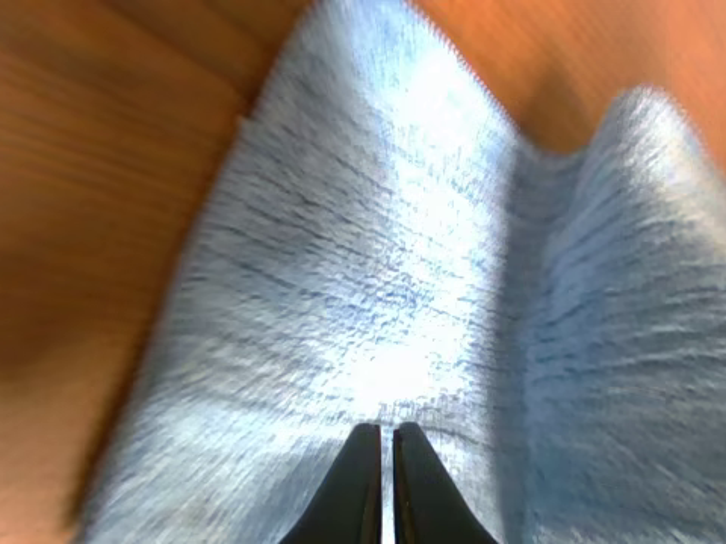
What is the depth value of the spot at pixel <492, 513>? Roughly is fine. 219mm
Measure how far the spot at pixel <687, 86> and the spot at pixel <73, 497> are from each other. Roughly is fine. 389mm
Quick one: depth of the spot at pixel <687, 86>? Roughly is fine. 316mm
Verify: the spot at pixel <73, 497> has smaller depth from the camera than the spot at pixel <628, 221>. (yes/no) yes
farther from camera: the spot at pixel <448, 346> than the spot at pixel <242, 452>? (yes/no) yes
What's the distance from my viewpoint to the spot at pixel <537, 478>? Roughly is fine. 215mm
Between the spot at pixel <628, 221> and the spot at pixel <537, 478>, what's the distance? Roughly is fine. 118mm
